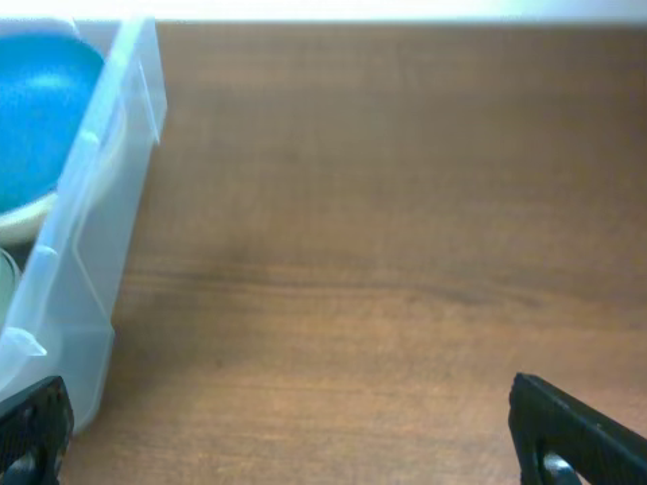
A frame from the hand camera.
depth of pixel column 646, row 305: 36.0 centimeters
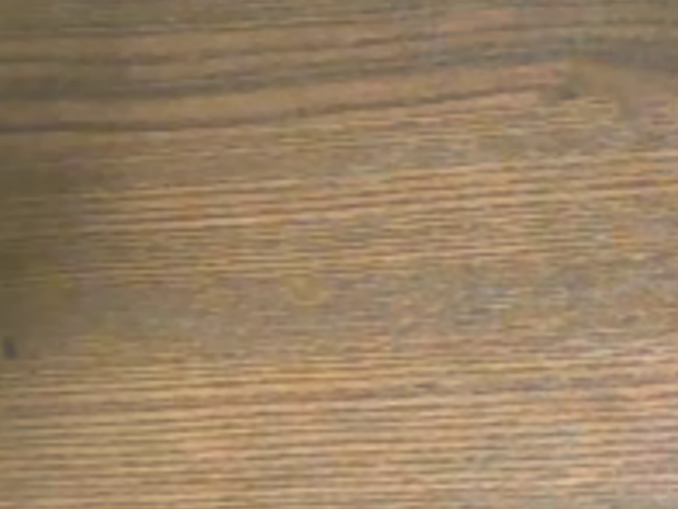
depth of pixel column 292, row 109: 29.3 centimeters
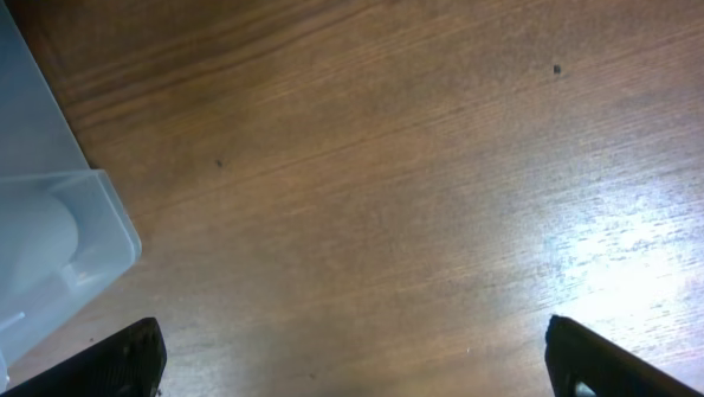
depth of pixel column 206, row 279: 28.7 centimeters
